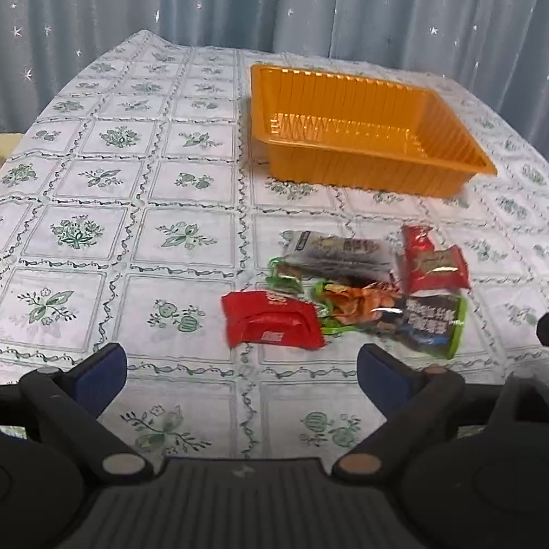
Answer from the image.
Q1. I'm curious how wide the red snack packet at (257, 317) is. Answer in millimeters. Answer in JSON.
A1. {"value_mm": 35}

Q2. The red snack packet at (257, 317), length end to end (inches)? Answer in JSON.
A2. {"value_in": 2.5}

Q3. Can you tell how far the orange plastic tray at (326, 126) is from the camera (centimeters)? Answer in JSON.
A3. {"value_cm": 52.8}

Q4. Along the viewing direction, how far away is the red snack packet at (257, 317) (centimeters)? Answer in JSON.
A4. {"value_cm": 26.6}

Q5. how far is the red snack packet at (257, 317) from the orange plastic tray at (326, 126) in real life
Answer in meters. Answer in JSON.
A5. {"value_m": 0.354}

